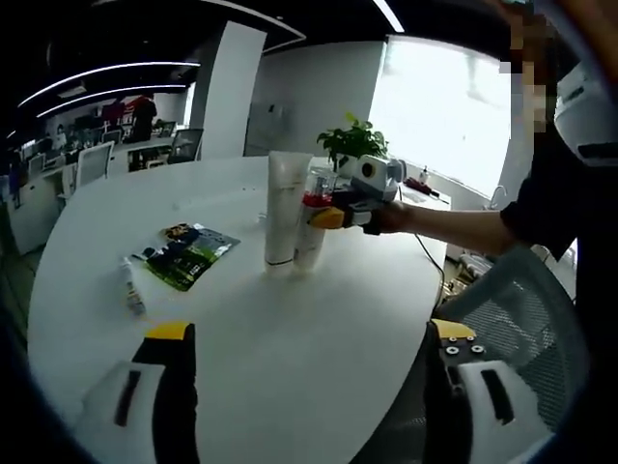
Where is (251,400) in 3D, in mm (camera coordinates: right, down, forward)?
(-59, 162, 140)

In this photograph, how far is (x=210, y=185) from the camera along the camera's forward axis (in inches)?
24.62

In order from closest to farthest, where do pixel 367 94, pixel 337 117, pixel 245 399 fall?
pixel 245 399 < pixel 367 94 < pixel 337 117

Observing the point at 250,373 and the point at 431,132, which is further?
the point at 431,132

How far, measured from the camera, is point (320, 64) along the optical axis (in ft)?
7.730

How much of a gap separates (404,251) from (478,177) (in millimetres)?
2171

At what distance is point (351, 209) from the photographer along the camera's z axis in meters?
0.291

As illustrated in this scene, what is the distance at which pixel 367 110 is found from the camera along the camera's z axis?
88.02 inches

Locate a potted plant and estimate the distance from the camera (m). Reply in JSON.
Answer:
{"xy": [352, 145], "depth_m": 0.974}

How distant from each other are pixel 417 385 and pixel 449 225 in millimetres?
266

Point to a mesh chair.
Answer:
(512, 309)

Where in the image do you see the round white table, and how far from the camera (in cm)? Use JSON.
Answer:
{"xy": [291, 338], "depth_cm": 21.8}

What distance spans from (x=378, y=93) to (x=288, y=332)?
283.0cm

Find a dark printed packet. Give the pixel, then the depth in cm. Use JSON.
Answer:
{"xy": [188, 253], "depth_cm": 30.4}

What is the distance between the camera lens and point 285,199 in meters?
0.245

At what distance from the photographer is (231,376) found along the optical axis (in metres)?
0.157

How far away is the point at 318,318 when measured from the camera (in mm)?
253

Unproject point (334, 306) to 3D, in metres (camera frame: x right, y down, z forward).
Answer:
(0.031, 0.107, 0.277)

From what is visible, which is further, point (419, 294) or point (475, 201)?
point (475, 201)

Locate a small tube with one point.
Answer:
(128, 288)

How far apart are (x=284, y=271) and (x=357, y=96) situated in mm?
2765

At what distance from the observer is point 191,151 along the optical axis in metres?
1.741

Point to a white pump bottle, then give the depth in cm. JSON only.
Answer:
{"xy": [311, 232], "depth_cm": 29.2}
